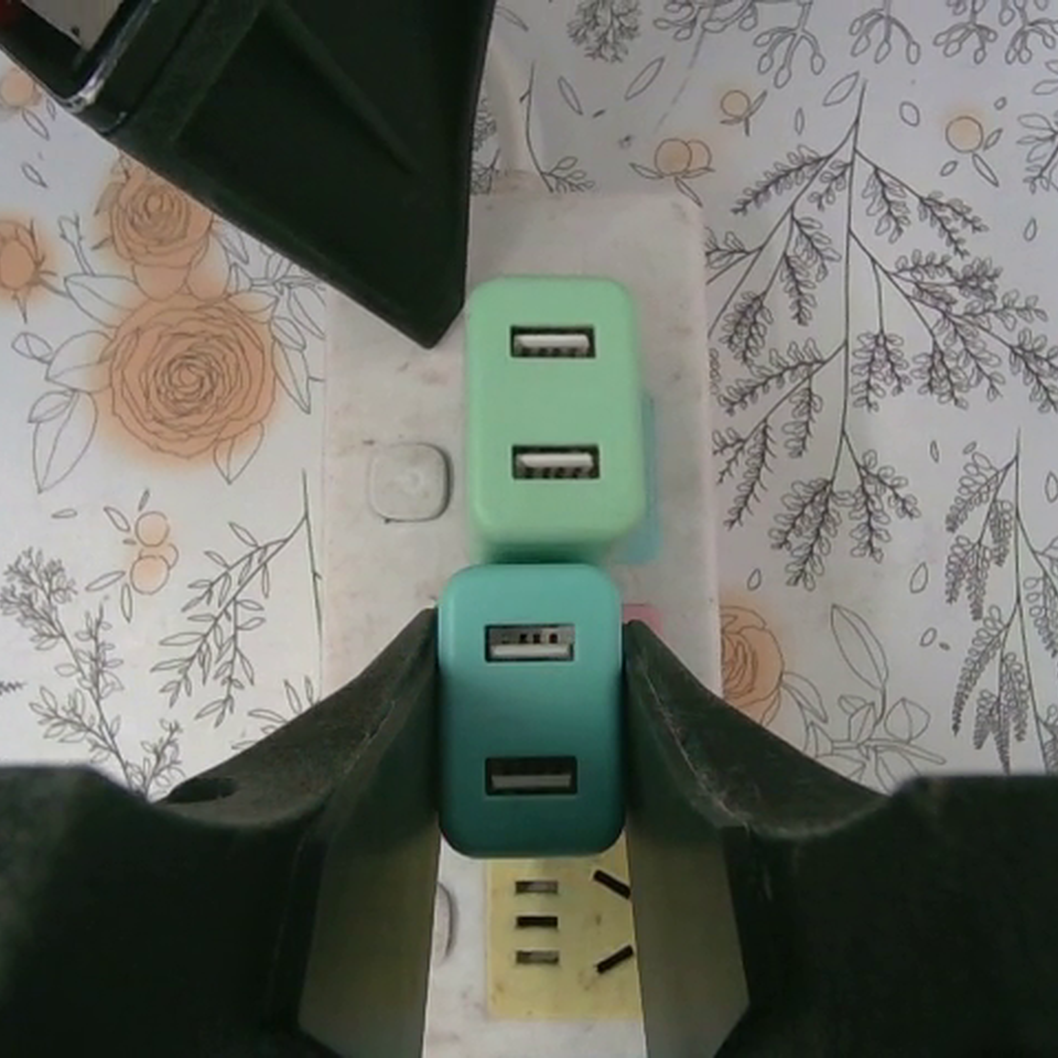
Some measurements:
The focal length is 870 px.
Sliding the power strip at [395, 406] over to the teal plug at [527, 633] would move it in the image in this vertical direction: down.
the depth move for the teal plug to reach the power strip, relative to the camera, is farther
